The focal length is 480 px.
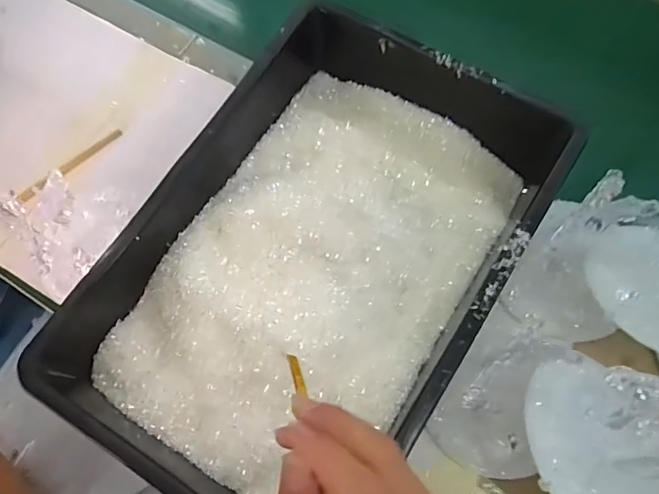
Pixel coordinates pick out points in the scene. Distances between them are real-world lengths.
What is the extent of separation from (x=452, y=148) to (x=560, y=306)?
175 millimetres

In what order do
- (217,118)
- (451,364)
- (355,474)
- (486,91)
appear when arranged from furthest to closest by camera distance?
(486,91), (217,118), (451,364), (355,474)

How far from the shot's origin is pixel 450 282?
0.421 metres

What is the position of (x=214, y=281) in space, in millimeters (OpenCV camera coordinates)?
(-99, 31, 406)

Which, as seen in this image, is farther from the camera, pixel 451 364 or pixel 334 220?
pixel 334 220

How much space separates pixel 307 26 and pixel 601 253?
0.327 m

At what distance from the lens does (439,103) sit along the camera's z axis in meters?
0.484

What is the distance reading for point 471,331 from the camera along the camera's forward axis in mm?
342

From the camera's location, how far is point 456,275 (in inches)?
16.64

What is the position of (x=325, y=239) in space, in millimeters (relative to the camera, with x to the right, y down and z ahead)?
(-4, -5, 443)

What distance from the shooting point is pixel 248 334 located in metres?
0.395

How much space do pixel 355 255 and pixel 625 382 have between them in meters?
0.227

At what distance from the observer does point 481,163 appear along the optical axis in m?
0.469

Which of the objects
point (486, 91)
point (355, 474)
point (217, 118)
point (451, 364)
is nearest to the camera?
point (355, 474)

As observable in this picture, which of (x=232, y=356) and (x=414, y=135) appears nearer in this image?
(x=232, y=356)

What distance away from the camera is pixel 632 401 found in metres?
0.311

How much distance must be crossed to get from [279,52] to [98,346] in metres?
0.305

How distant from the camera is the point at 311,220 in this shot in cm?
44.3

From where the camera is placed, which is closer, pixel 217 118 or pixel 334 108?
pixel 217 118

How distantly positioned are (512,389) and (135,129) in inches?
17.66

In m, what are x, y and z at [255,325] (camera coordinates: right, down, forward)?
(-0.063, 0.067, 0.399)

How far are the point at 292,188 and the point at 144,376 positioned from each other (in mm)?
213

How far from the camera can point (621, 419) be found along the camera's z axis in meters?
0.309
